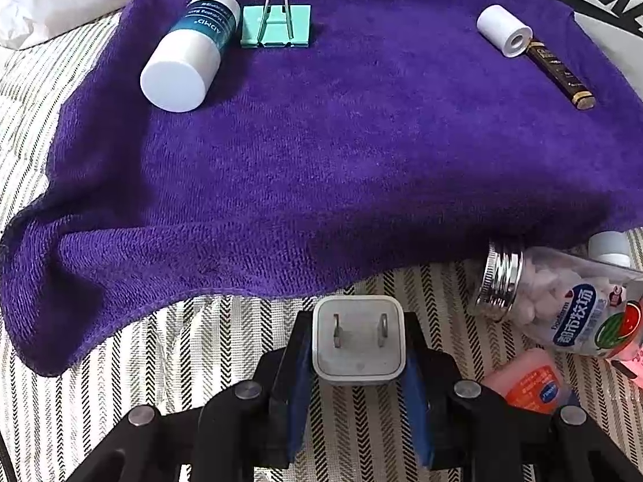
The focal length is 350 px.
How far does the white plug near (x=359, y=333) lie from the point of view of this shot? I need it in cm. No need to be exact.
The depth is 10 centimeters.
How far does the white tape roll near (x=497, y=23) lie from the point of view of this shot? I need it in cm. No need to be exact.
The depth is 20 centimeters.
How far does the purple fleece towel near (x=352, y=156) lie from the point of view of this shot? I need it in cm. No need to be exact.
The depth is 16 centimeters.
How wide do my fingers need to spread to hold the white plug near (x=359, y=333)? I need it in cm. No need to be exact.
Best guess: 3 centimeters.
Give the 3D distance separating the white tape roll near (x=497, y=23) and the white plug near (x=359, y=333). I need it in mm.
I'd say 226 millimeters.
